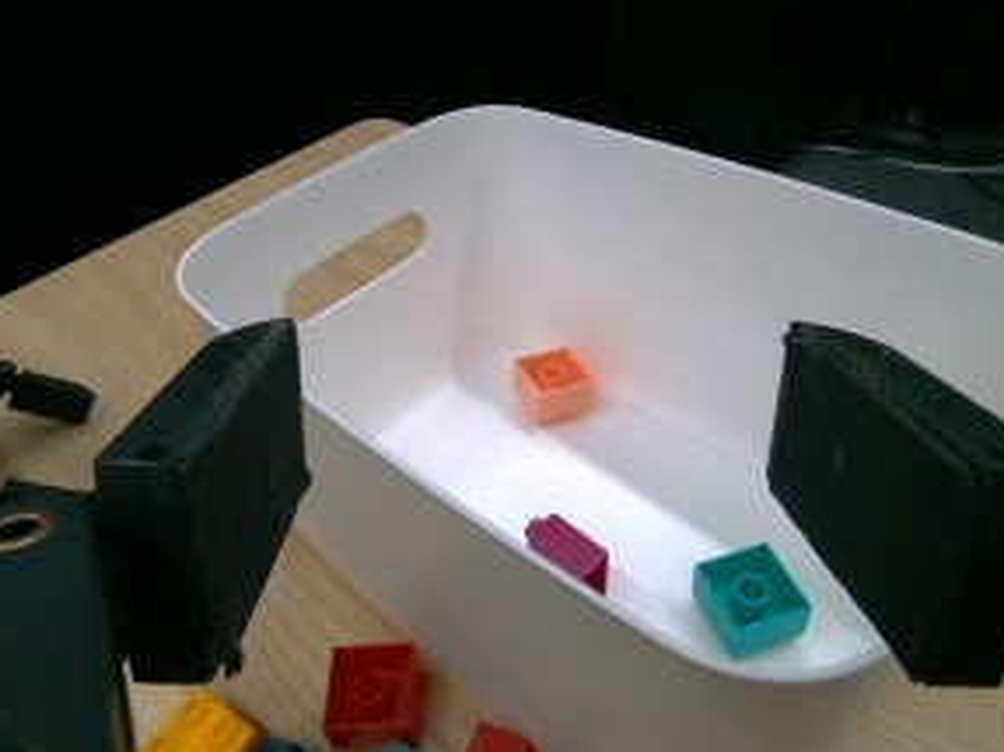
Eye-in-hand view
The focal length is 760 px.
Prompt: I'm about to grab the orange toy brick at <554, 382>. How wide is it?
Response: 3.8 centimetres

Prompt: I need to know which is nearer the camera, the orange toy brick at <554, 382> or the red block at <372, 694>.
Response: the red block

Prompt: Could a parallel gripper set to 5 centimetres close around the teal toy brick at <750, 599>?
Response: yes

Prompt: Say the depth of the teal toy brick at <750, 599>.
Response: 29.5 centimetres

